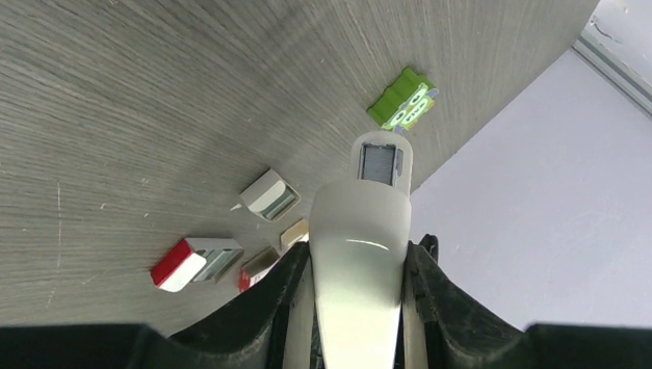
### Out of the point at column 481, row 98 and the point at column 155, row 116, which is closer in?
the point at column 155, row 116

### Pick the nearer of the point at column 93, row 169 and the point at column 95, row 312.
the point at column 93, row 169

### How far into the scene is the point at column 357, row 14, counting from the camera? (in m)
0.245 m

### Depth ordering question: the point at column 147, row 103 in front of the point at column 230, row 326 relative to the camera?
no

